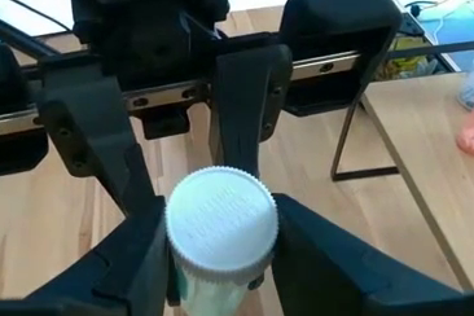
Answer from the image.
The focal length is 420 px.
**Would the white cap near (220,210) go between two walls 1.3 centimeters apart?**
no

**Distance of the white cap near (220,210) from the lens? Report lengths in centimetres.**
roughly 9.7 centimeters

